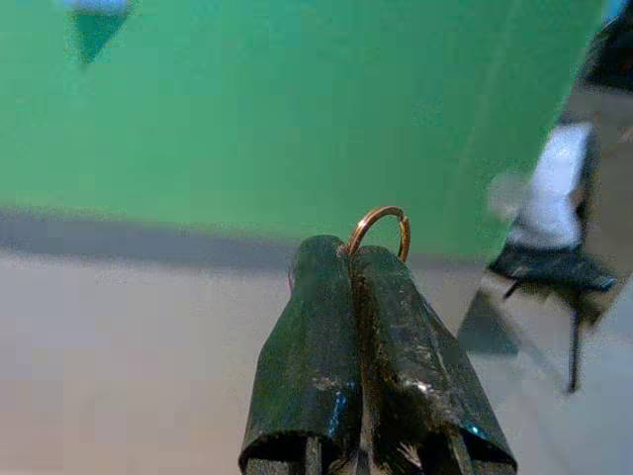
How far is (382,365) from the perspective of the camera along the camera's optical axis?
61 mm

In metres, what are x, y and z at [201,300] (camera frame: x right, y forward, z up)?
(-0.134, 0.459, -0.081)

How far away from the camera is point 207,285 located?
1.472 feet

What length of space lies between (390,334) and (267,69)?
31.1 cm

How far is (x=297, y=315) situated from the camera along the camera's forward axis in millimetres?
67

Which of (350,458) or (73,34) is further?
(73,34)

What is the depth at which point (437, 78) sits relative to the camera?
0.341m

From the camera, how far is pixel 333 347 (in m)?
0.061

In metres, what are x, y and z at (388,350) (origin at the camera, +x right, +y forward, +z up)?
(0.011, 0.062, -0.019)

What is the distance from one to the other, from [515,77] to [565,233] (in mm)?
799

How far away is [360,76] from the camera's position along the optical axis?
33.8cm

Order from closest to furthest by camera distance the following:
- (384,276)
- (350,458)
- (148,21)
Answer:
(350,458) < (384,276) < (148,21)

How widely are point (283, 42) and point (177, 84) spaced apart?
3.76 inches

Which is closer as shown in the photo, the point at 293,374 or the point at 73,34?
the point at 293,374

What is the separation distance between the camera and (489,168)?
38.3 cm

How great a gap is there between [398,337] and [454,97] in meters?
0.334

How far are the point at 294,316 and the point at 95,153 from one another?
0.361 m

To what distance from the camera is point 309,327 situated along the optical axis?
6.3cm

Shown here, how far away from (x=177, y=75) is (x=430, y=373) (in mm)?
337

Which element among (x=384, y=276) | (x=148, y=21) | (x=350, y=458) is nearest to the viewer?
(x=350, y=458)

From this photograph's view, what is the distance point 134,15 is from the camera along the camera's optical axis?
0.307m

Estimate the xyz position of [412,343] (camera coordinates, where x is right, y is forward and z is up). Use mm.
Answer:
(15, 62, -18)
